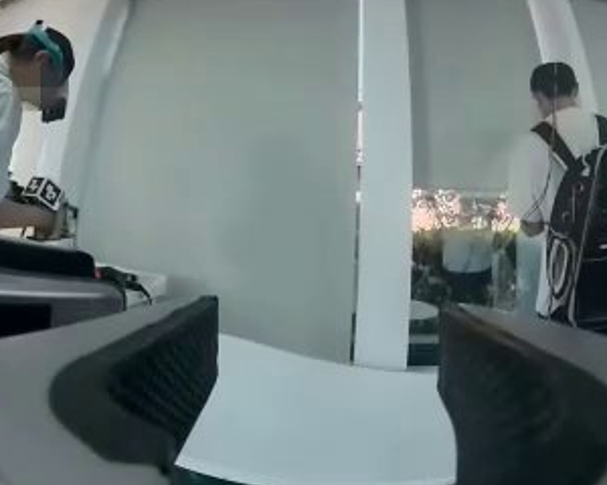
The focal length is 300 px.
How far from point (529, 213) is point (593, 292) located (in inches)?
13.36

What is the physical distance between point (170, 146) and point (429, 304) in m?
1.492

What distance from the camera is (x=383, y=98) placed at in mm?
1153

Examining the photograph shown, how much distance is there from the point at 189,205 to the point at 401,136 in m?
1.040

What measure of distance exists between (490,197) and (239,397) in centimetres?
125.2

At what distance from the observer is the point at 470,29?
3.889ft

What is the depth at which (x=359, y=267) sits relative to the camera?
121.0 centimetres

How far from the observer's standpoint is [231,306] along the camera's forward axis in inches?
57.11

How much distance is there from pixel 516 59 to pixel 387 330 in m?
1.472

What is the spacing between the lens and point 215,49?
140.5 centimetres

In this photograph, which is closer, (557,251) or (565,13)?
(557,251)

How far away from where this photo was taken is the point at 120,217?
153.4cm

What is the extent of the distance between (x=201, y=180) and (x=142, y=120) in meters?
0.522

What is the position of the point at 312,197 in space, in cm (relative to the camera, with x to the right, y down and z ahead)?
(3.9, -20.0, 136.4)

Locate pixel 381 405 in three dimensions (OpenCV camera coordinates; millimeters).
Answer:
(226, 510, 925)

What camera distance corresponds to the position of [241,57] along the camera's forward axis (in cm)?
138.3

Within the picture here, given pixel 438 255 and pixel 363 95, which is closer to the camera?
pixel 363 95

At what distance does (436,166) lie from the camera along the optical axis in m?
1.265

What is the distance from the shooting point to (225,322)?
57.48 inches

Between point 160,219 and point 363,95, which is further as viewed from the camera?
point 160,219

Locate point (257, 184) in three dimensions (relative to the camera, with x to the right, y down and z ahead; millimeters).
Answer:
(-214, -260, 1402)
